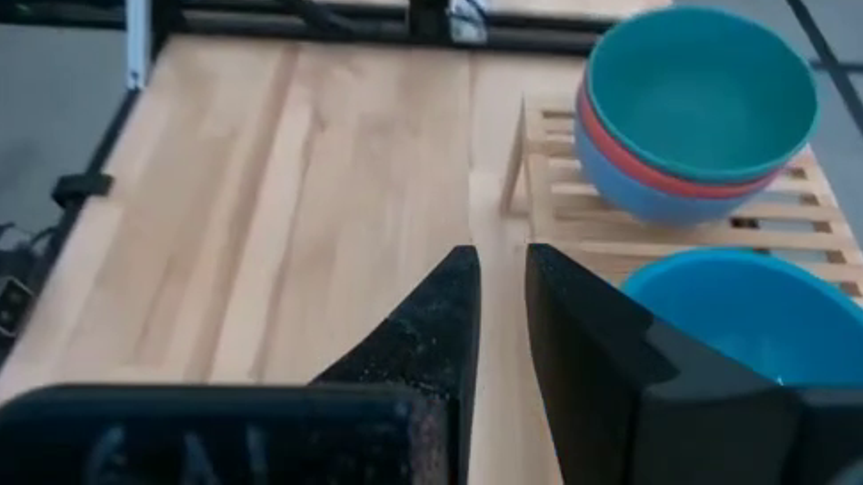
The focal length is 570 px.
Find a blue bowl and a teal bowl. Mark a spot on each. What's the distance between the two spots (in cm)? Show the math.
Blue bowl: pixel (769, 315), depth ≈ 31.0 cm
Teal bowl: pixel (698, 82), depth ≈ 44.7 cm
Difference across the image ≈ 14.9 cm
Depth difference = 44.7 - 31.0 = 13.7 cm
Total distance = √(difference across the image² + depth difference²) = √(14.9² + 13.7²) = 20.2 cm
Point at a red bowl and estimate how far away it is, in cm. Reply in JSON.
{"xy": [675, 185], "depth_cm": 36.1}
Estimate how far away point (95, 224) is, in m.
0.61
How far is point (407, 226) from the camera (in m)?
0.62
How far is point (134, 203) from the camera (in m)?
0.62
